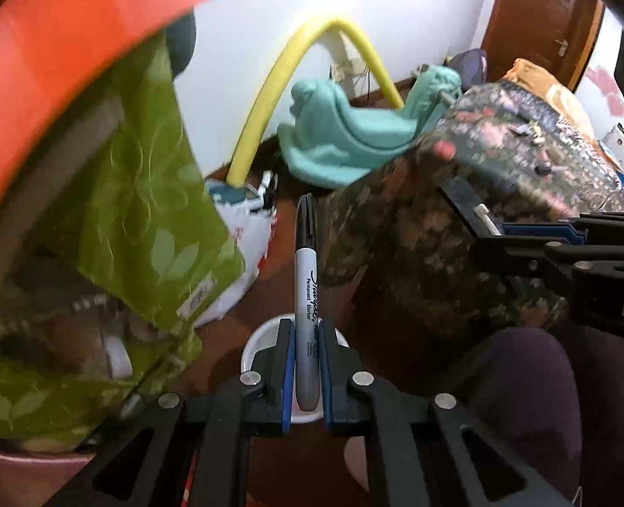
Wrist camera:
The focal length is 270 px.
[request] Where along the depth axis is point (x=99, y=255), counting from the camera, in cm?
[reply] 14.0 cm
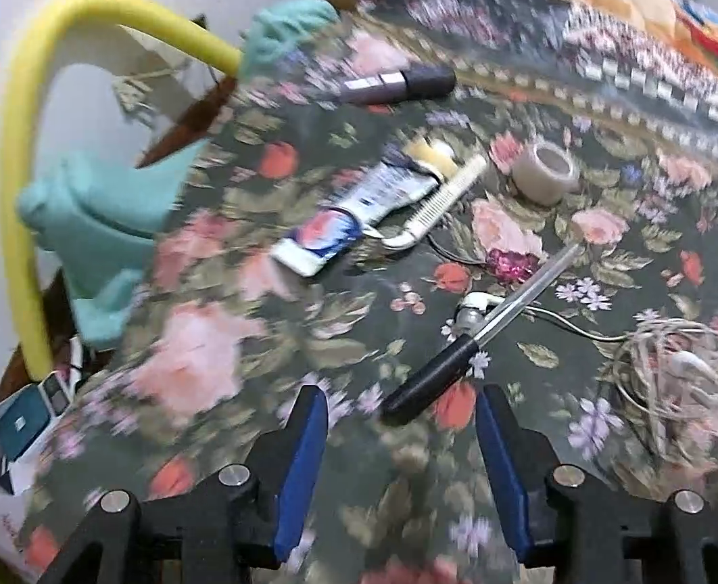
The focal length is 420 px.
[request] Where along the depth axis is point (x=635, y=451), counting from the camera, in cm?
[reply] 13.3 cm
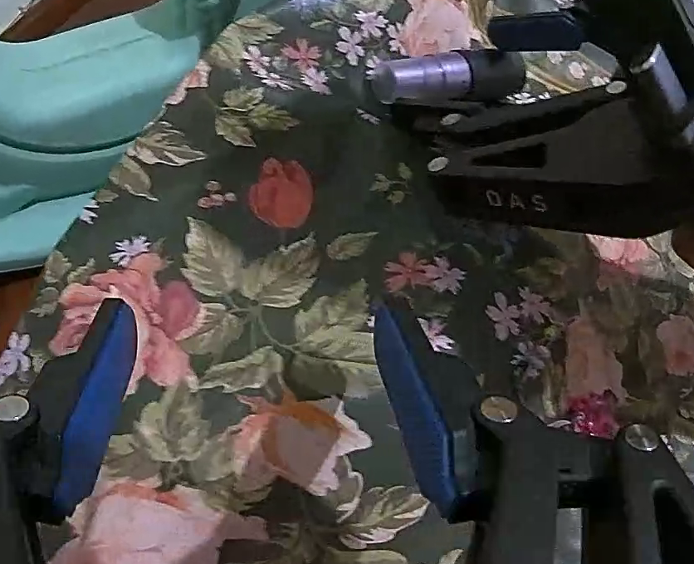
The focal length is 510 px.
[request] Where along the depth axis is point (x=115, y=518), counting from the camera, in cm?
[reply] 11.6 cm
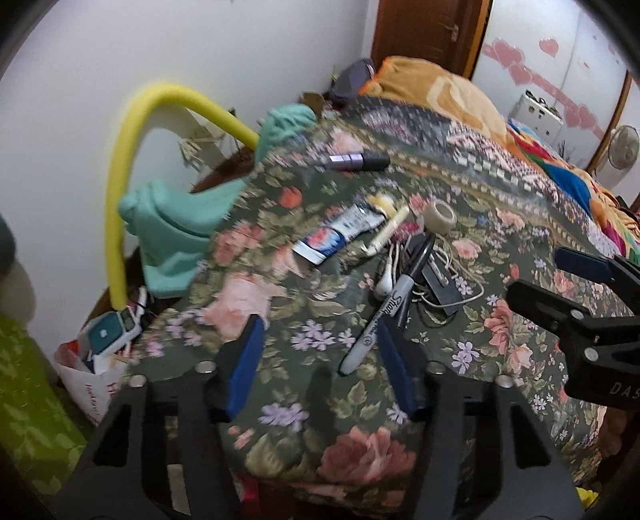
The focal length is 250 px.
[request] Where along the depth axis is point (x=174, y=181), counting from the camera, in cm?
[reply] 71.9 cm
